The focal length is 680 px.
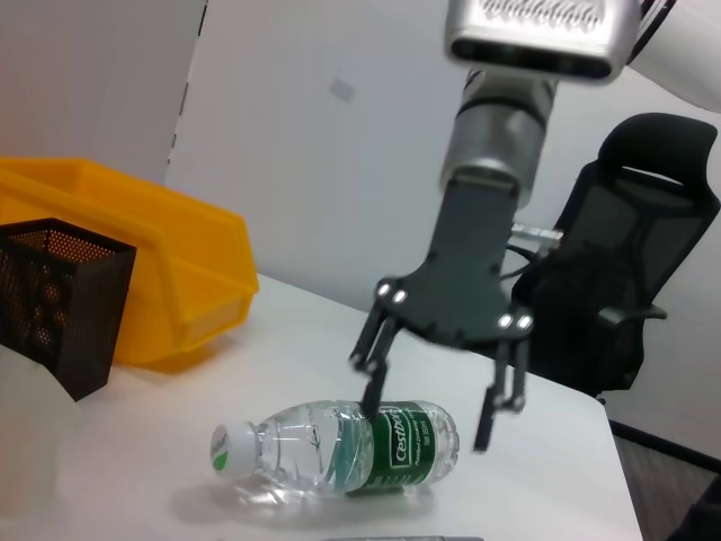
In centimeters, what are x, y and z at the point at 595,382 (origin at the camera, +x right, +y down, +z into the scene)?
(66.8, 30.1, 189.9)

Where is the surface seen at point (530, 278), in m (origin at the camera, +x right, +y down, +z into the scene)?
(0.614, 0.020, 2.377)

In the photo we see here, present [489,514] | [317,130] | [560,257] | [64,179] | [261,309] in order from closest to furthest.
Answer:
[489,514]
[64,179]
[261,309]
[317,130]
[560,257]

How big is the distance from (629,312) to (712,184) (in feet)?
3.308

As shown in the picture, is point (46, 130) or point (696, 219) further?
point (696, 219)

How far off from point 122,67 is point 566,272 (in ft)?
5.994

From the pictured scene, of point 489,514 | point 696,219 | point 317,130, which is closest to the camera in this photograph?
point 489,514

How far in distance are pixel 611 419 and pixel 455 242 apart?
2.664 metres

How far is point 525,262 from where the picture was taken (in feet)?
8.624

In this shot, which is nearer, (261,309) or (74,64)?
(74,64)

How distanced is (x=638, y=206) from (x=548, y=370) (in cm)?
65.8

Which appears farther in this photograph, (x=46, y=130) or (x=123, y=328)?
(x=46, y=130)

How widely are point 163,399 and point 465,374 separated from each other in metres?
0.364

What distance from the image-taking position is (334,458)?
43.0 cm

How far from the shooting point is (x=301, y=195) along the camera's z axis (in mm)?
909

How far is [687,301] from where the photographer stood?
262.9cm

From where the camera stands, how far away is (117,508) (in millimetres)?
389

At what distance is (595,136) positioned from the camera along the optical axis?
97.16 inches

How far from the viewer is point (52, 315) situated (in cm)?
43.8

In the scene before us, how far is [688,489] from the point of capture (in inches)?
101.49

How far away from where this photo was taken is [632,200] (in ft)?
7.261

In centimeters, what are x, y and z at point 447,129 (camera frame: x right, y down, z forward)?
(12.0, -18.2, 86.5)

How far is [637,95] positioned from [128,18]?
6.899 ft
